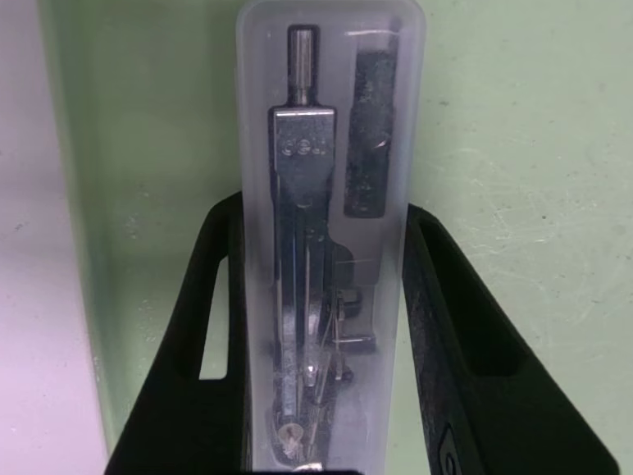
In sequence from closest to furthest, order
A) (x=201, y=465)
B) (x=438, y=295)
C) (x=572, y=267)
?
1. (x=201, y=465)
2. (x=438, y=295)
3. (x=572, y=267)

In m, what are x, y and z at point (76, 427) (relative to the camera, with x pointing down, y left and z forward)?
(0.056, 0.070, 0.150)

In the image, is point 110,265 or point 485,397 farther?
point 110,265

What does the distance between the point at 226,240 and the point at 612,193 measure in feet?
0.307

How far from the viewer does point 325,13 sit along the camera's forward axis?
0.120 meters

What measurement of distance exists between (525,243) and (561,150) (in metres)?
0.024

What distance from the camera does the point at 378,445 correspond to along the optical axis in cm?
16.9

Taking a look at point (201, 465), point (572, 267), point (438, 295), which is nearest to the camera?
point (201, 465)

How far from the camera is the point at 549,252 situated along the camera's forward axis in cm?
13.5

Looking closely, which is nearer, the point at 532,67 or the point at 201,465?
the point at 201,465

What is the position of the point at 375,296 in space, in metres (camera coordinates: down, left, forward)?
(0.016, -0.016, 0.148)

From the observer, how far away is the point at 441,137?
0.122 meters

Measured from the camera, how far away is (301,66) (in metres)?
0.123

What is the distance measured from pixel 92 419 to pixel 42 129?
3.32 inches

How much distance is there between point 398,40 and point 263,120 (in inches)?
1.43

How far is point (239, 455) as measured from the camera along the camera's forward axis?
0.082 meters

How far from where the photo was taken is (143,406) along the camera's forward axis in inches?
3.47

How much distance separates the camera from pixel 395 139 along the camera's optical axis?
0.132 metres

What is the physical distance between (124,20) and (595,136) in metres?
0.108

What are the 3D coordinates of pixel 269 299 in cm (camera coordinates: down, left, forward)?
(1.7, 1.3, 14.5)

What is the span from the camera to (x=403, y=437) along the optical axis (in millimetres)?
156

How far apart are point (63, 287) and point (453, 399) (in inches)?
3.88

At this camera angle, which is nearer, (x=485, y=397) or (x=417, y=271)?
(x=485, y=397)
